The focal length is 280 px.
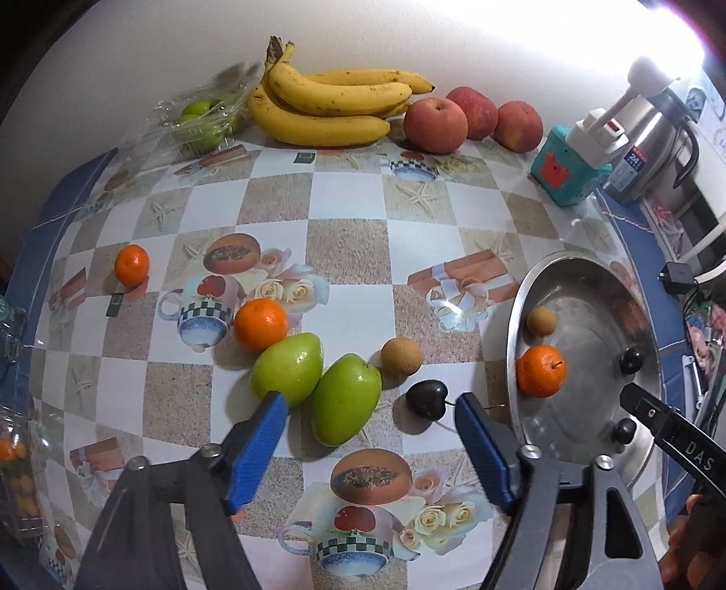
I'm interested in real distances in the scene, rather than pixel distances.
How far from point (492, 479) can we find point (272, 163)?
31.0cm

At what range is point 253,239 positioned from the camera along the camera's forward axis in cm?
21.4

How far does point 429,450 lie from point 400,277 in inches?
5.04

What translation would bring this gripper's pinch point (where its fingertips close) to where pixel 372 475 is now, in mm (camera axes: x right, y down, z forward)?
(4, 67, 31)

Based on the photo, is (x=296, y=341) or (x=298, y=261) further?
(x=298, y=261)

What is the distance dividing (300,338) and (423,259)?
0.117 metres

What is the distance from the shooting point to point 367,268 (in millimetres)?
212

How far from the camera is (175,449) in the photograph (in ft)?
0.497

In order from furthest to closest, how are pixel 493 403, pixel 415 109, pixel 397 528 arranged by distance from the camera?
pixel 415 109 → pixel 493 403 → pixel 397 528

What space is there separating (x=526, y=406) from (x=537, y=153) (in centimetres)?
37.4

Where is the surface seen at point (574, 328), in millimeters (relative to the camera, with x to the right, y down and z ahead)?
(197, 9, 212)

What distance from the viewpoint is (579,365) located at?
200mm

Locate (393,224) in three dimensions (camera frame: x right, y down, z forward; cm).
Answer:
(2.2, -8.1, 22.7)

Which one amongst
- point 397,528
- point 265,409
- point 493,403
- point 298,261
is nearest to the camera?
point 265,409

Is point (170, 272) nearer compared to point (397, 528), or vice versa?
point (397, 528)

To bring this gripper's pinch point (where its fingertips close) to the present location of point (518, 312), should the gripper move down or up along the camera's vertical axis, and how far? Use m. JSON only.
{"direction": "up", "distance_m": 0.039}

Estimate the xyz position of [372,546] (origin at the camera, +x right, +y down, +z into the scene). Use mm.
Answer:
(3, 152, 142)

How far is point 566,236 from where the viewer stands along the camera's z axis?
253 millimetres

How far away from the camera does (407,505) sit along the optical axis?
155 millimetres

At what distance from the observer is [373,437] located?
0.562 feet

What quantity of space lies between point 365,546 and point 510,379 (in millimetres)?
147

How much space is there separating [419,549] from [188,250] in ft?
0.995

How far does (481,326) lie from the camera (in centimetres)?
20.4

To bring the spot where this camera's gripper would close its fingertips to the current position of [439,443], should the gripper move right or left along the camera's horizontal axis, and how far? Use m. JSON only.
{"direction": "right", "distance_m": 0.049}

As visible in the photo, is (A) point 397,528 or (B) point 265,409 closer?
(B) point 265,409

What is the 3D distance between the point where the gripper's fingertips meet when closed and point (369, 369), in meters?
0.029

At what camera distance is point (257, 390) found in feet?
0.479
